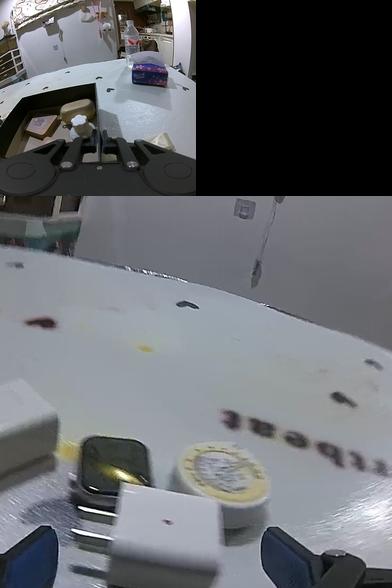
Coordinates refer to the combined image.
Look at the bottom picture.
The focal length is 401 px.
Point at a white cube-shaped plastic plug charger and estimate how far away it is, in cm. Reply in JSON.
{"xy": [165, 545], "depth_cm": 14.1}
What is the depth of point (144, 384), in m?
0.287
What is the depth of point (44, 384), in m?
0.261
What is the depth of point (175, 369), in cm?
31.7
